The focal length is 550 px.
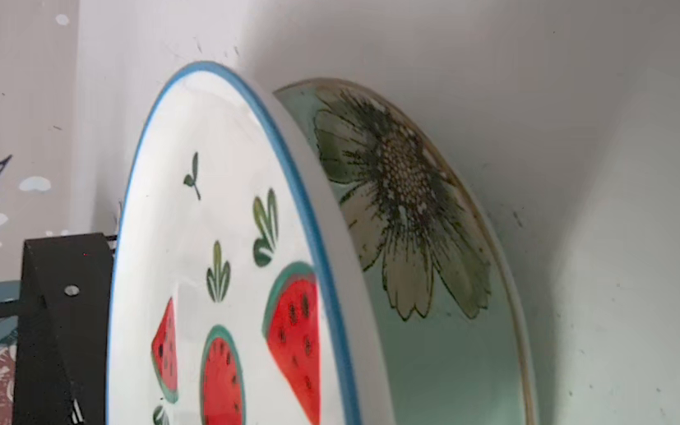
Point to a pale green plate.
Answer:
(460, 392)

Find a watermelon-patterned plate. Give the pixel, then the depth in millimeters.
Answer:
[228,374], 165 millimeters

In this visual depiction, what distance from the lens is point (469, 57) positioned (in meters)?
0.17

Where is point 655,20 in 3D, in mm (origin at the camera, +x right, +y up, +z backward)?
(78, 44, -130)

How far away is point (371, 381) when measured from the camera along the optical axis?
0.09m

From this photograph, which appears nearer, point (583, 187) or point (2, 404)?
point (583, 187)

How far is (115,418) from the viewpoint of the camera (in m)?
0.24

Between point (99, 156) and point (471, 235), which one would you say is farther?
point (99, 156)

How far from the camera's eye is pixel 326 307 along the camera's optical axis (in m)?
0.09

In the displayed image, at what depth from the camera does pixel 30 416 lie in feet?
1.73

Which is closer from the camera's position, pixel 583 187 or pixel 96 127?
pixel 583 187

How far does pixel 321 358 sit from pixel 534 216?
8.2 cm

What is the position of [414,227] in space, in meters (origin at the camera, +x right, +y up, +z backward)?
(0.026, -0.005, -0.189)

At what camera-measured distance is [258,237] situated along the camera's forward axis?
0.15 metres

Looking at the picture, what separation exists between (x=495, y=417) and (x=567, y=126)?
0.274ft

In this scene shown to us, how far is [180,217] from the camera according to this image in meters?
0.20

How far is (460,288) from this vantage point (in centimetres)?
17.3

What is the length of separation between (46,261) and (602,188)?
37.0 cm

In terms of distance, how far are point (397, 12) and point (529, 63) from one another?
6.0 cm
